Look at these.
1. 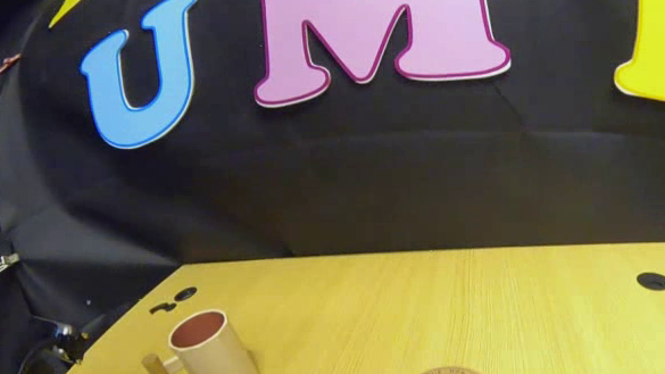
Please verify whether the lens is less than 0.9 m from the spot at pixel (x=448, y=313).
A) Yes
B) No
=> A
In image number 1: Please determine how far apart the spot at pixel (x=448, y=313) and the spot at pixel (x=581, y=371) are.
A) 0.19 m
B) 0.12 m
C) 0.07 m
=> A
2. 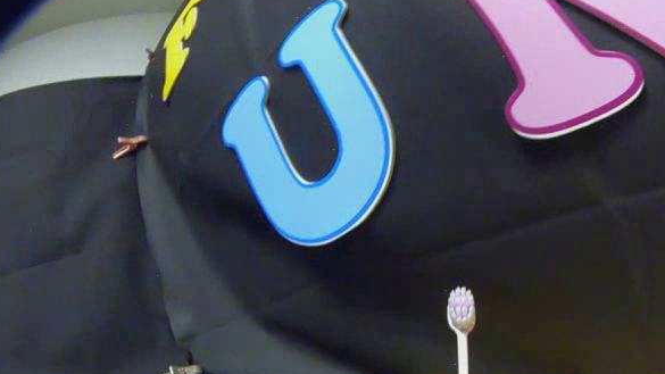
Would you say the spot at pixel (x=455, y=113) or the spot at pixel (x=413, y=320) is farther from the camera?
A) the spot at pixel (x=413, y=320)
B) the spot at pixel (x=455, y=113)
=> A
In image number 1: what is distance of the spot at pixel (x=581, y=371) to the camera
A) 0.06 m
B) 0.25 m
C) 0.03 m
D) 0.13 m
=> B
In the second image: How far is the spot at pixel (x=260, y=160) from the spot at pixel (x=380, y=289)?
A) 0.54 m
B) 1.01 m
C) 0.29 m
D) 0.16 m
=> C
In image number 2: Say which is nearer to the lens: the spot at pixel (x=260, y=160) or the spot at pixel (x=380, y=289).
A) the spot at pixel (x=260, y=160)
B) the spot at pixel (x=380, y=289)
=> B
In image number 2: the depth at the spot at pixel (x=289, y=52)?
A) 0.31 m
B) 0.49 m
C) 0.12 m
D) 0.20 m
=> B
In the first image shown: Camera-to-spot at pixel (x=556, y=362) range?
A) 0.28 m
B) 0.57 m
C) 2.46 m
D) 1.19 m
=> A
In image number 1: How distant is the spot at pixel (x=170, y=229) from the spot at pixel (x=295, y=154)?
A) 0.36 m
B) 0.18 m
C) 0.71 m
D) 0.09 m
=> A
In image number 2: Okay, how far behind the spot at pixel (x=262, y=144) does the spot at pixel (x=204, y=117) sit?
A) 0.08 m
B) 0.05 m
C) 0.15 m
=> C
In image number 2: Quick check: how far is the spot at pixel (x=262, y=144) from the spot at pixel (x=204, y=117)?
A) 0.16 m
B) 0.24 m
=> B
